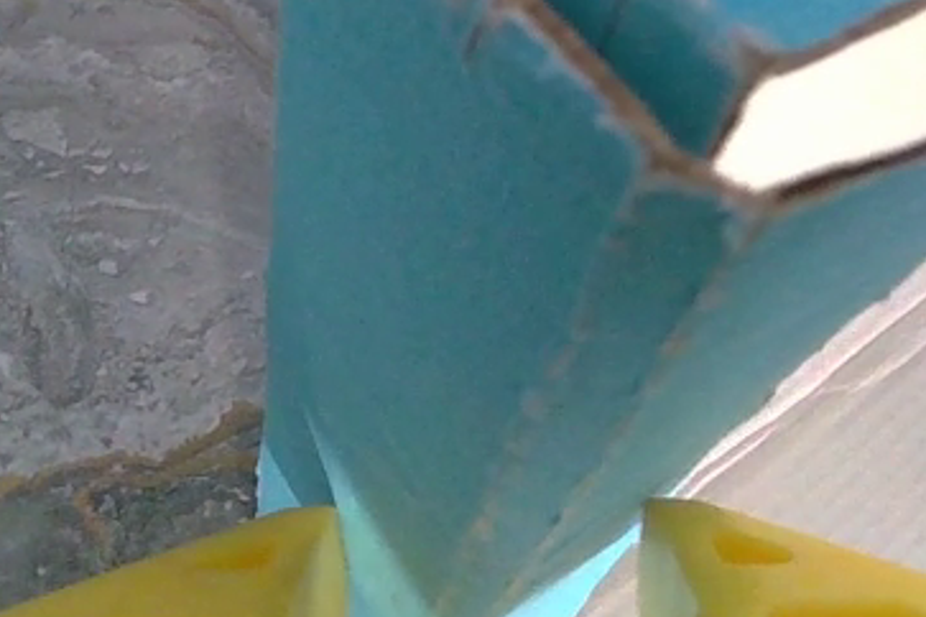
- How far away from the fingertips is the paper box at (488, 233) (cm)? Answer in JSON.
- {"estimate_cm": 5.3}
